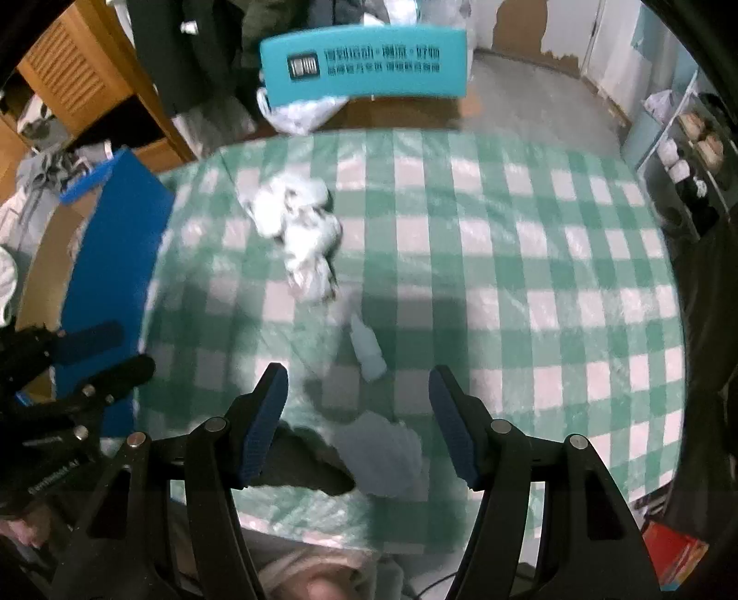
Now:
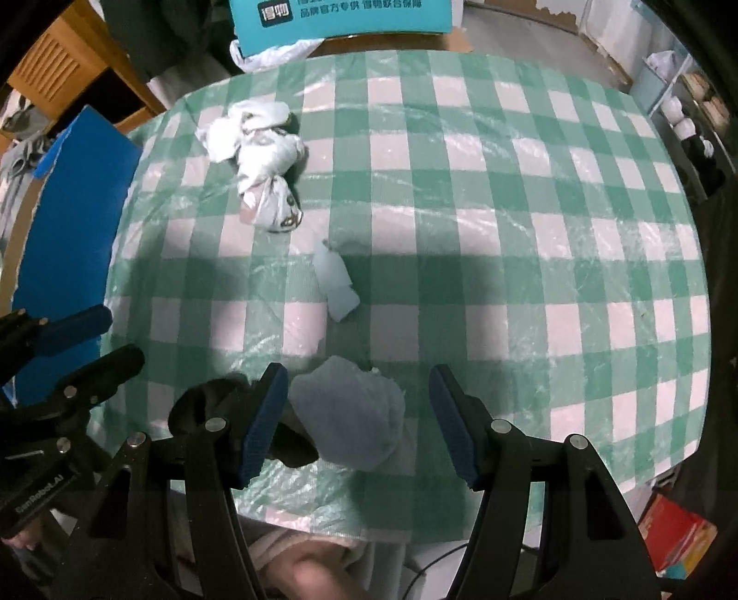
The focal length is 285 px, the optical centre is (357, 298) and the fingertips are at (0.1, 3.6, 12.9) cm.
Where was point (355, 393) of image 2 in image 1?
[386, 440]
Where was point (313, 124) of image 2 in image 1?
[346, 202]
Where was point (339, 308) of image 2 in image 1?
[370, 371]
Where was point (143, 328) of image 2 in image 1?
[188, 375]
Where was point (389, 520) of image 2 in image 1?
[408, 536]
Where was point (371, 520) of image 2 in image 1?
[393, 536]
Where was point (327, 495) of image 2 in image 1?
[357, 518]
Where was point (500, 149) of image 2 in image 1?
[505, 233]
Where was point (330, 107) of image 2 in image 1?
[361, 186]
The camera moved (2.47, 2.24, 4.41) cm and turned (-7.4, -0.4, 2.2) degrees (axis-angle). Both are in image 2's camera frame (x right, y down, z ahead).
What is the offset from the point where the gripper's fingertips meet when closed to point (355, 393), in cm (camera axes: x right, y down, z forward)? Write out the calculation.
Match in image 1: (386, 440)
Lens distortion: too large to triangulate
Depth ≈ 13.2 cm
Right of the camera ≈ -0.1 cm
Down from the camera ≈ 4.6 cm
From the fingertips = (right, down, depth) − fingertips = (-0.1, 4.6, 13.2) − (0.1, 3.6, 12.9) = (-0.2, 1.0, 0.3) cm
Between the fingers? yes
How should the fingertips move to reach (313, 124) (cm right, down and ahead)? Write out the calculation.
Match in image 1: (346, 202)
Lens distortion: too large to triangulate
Depth ≈ 21.1 cm
Right of the camera ≈ -3.8 cm
Down from the camera ≈ -15.0 cm
From the fingertips = (right, down, depth) − fingertips = (-3.8, -15.0, 21.1) − (0.1, 3.6, 12.9) = (-3.9, -18.6, 8.2) cm
Between the fingers? no
